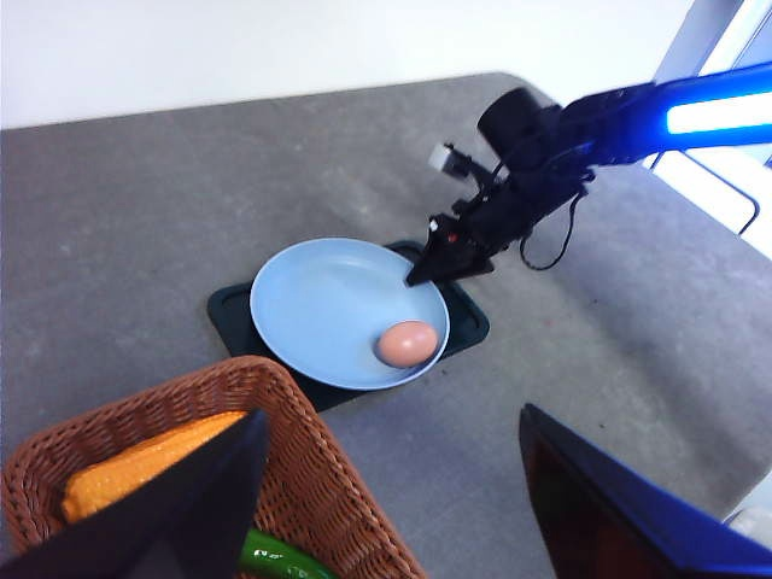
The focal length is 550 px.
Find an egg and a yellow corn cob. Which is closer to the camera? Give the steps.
Egg: at (408, 343), depth ≈ 53.4 cm
Yellow corn cob: at (103, 483), depth ≈ 35.5 cm
Depths: 35.5 < 53.4
Answer: yellow corn cob
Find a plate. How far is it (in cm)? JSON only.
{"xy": [326, 296], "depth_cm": 59.4}
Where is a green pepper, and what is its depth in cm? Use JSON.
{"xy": [267, 557], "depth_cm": 36.5}
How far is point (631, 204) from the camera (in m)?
0.899
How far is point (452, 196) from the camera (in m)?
0.795
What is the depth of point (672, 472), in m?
0.547
